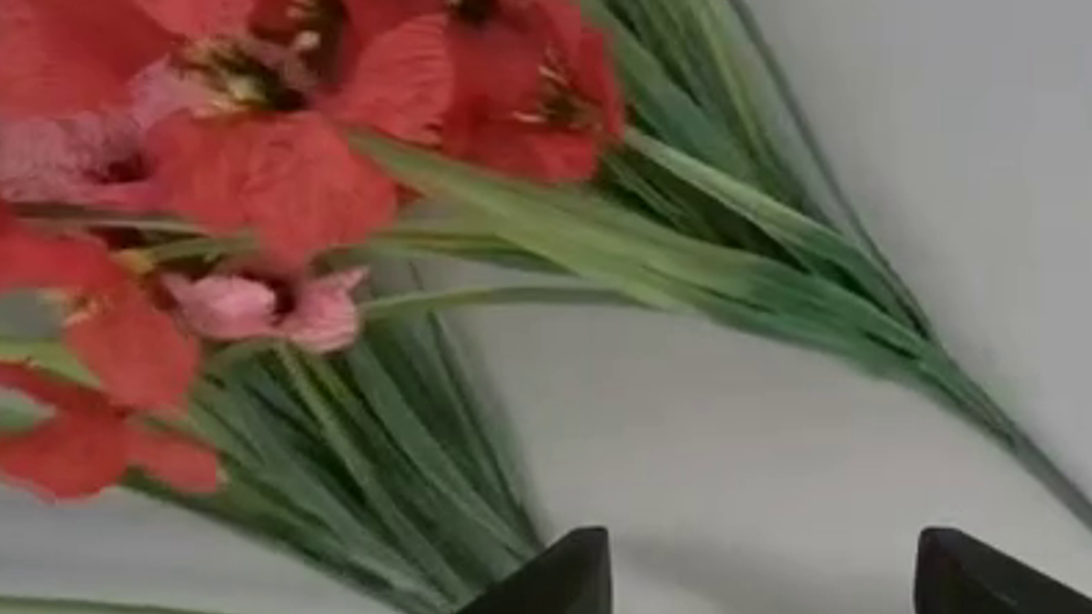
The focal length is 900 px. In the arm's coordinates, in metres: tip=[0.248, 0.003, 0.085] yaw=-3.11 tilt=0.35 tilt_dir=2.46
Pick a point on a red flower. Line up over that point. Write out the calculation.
Red flower: at (537, 128)
Going straight down, the gripper lands at: (618, 285)
Gap right in the picture ~ -0.016 m
Gap up in the picture ~ 0.039 m
Picture right, in the arm's axes = (cos(yaw), sin(yaw)) = (cos(-3.11), sin(-3.11)) = (-1.000, -0.032)
Picture up, in the arm's axes = (-sin(yaw), cos(yaw)) = (0.032, -1.000)
Move = gap right * picture right + gap up * picture up = -0.016 * (-1.000, -0.032) + 0.039 * (0.032, -1.000) = (0.017, -0.038) m
Target = tip + move = (0.248, 0.003) + (0.017, -0.038) = (0.265, -0.035) m
Distance to move = sqrt(0.017**2 + (-0.038)**2) = 0.042 m
Lined up already (within 0.02 m)? 0.042 >= 0.02, so no
